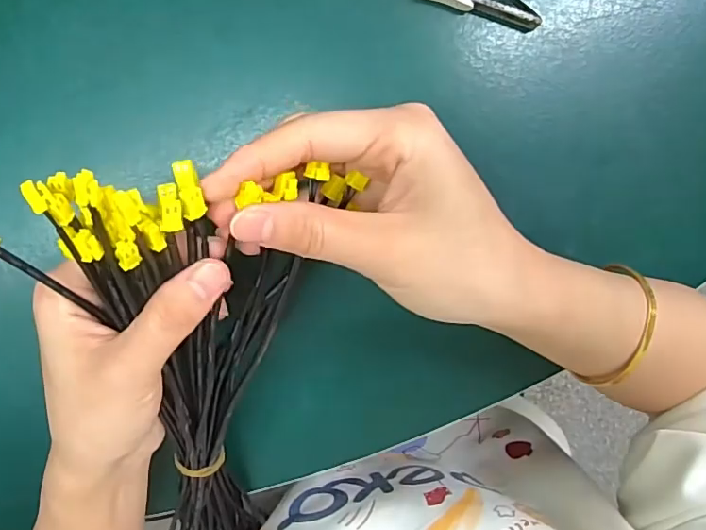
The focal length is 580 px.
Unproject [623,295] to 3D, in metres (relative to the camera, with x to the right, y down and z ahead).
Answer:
(0.122, 0.017, 0.238)

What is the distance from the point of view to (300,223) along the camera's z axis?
187mm

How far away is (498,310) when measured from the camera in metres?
0.202

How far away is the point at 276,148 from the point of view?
18.3 centimetres

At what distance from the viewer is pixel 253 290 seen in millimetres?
220

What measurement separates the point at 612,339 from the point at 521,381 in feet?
0.285

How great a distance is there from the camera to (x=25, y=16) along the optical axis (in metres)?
0.249

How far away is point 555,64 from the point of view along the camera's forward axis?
28.2cm

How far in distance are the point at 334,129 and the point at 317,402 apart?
16.4 cm

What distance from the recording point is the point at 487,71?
0.278m

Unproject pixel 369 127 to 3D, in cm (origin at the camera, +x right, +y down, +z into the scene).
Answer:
(0.6, -4.4, 18.7)

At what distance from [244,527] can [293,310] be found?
13.5 centimetres

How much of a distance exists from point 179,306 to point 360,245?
6.5 centimetres

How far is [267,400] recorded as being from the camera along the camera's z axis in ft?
0.978

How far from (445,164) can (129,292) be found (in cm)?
11.6

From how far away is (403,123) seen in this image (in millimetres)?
187

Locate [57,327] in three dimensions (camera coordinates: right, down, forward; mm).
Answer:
(-107, 26, 195)
